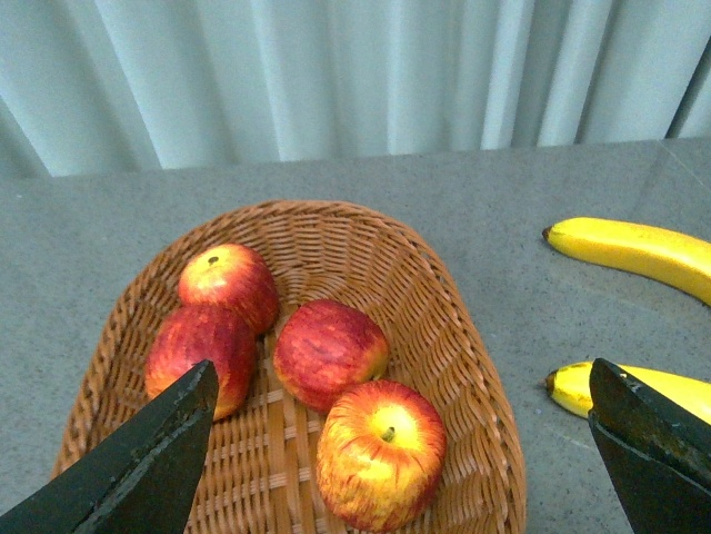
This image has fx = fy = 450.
lens-to-apples @ (380, 451) distance (mm) = 213
pixel (444, 317) depth (from camera) (mm) = 294
point-to-point distance pixel (593, 96)–the apples @ (380, 451) (mm) = 550
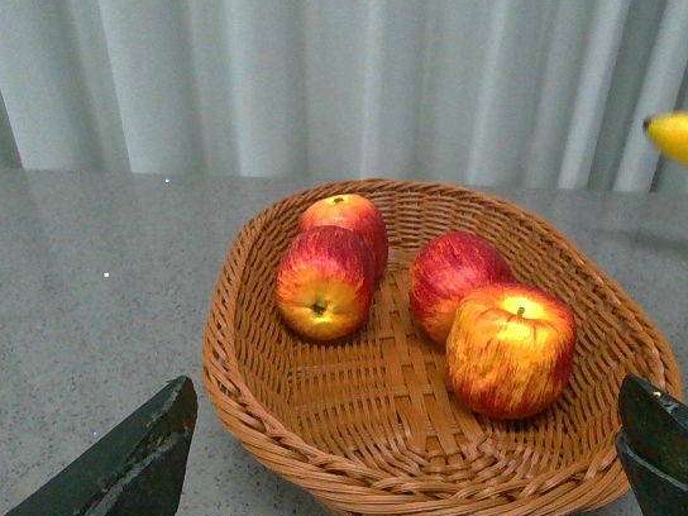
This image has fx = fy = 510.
lens-to-pixel (579, 170) distance (mm) = 654
pixel (225, 283) depth (from camera) (mm) = 308
point-to-point distance pixel (548, 374)–pixel (638, 416) (mm) = 166
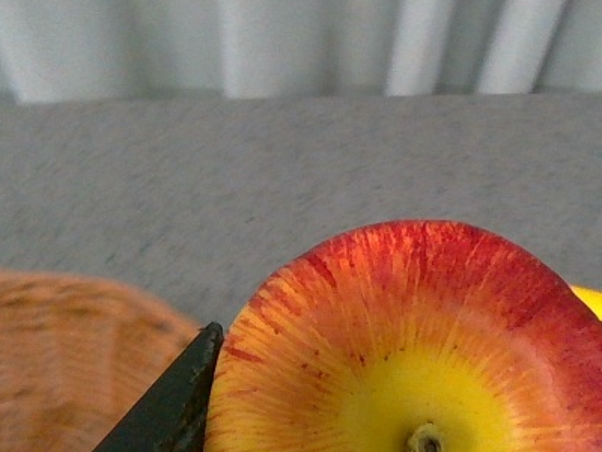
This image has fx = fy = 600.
lens-to-apple @ (428, 427) distance (mm) = 76
pixel (91, 17) depth (from camera) (mm) = 400
point-to-point distance the apple @ (428, 427)–pixel (512, 157) (mm) = 372
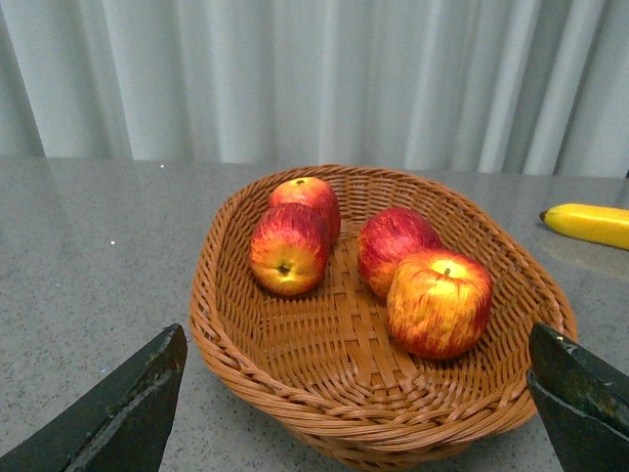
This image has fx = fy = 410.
lens-to-wicker basket @ (208, 299) distance (mm) = 250
pixel (280, 322) depth (from camera) (mm) = 314
point-to-point distance pixel (34, 44)–the wicker basket @ (208, 299) (mm) = 590
